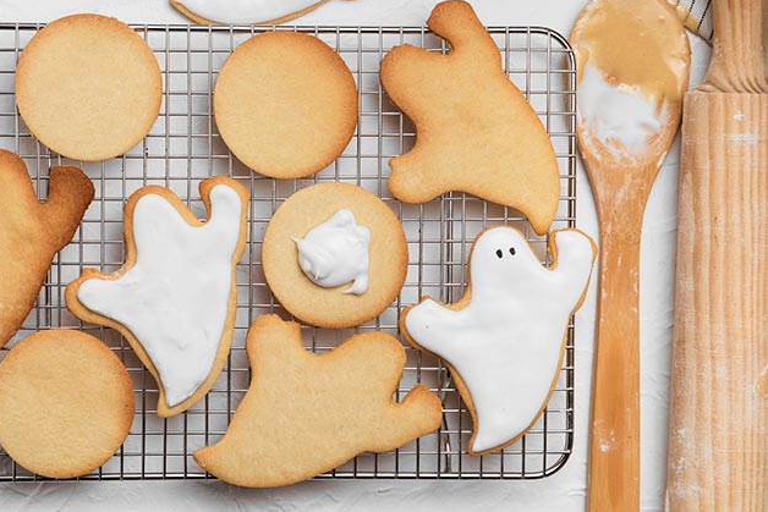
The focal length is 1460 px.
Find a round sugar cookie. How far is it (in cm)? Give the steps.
Pixel: (88, 87)
Edges: (31, 39), (146, 133)
Size in pixels = sqrt((146 - 31)^2 + (133 - 39)^2) = 149 px
Actual size ≈ 7.4 cm
Depth = focal length * actual size / size in pixels = 1460 * 7.4 / 149 = 72.5 cm
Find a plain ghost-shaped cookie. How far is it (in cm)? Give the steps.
Pixel: (317, 408)
Edges: (195, 452), (427, 389)
Size in pixels = sqrt((427 - 195)^2 + (452 - 389)^2) = 240 px
Actual size ≈ 12.0 cm
Depth = focal length * actual size / size in pixels = 1460 * 12.0 / 240 = 73.0 cm
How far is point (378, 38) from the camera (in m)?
0.77
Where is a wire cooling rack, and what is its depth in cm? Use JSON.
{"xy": [181, 170], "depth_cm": 76.2}
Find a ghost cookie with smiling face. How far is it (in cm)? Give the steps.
Pixel: (505, 330)
Edges: (468, 450), (554, 232)
Size in pixels = sqrt((554 - 468)^2 + (450 - 232)^2) = 234 px
Actual size ≈ 11.7 cm
Depth = focal length * actual size / size in pixels = 1460 * 11.7 / 234 = 73.0 cm
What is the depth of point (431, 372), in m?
0.76
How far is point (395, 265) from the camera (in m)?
0.73
